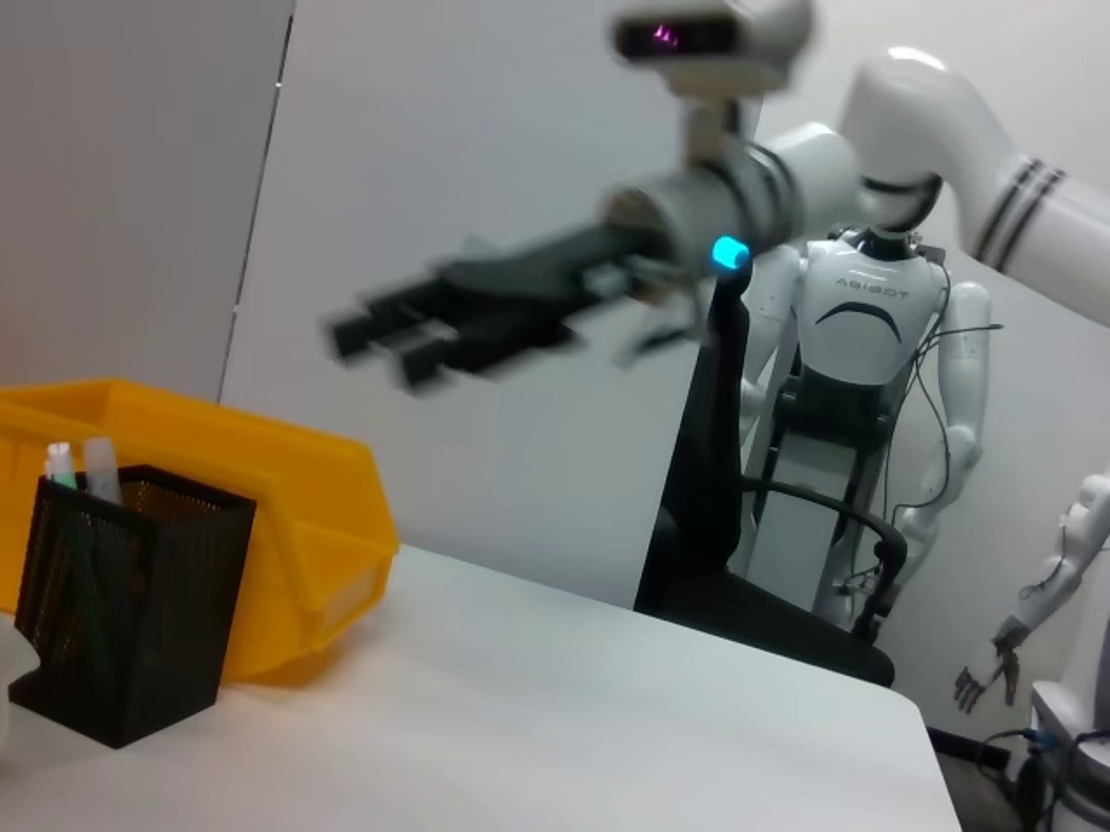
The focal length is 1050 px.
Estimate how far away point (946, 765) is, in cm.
275.9
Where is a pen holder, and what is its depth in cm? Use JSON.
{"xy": [129, 588], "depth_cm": 47.0}
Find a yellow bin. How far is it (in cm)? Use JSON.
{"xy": [325, 545], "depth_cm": 66.9}
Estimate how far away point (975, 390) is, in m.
2.318
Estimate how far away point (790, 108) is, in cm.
250.5
